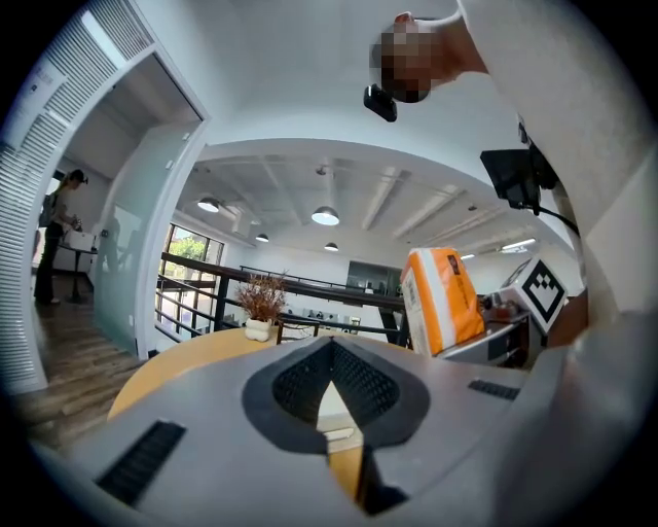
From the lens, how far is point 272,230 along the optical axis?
5539mm

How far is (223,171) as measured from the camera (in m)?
2.97

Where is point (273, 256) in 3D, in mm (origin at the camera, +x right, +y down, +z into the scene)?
(-2056, -213, 5551)

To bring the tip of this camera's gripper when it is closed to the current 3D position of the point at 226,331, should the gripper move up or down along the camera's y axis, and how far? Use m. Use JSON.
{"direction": "down", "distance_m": 0.215}

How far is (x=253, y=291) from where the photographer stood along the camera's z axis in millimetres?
512

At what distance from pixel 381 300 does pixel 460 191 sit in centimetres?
333.3

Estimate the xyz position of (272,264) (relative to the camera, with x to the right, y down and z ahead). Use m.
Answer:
(-2.086, 0.053, 5.525)

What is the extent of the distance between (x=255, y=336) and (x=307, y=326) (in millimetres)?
195

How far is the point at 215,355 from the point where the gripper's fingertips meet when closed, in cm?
46.1

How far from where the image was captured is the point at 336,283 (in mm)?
5397

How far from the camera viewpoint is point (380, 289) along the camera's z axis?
17.672 feet

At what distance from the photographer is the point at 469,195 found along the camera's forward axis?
248.0 cm

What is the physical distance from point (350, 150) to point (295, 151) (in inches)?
17.94

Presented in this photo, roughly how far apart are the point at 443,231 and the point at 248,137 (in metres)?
5.33

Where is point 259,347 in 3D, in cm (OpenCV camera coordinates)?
(-24.0, 29.1, 46.9)

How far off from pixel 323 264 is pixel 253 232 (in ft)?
9.62

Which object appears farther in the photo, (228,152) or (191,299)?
(191,299)

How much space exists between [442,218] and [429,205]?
765mm

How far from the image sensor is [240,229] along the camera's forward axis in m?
3.67

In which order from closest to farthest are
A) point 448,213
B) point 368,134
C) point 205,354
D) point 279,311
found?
point 205,354
point 279,311
point 368,134
point 448,213

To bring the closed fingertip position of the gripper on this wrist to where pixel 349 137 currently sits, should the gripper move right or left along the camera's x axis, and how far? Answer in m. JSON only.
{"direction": "right", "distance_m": 0.137}

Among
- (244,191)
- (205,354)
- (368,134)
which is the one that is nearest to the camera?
(205,354)

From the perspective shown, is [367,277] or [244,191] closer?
[244,191]

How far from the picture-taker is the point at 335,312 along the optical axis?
5.44m

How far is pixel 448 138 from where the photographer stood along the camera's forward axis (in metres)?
0.96

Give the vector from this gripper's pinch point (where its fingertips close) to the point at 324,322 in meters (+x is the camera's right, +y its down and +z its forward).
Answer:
(-0.042, 0.330, 0.842)

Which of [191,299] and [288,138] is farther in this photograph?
[191,299]
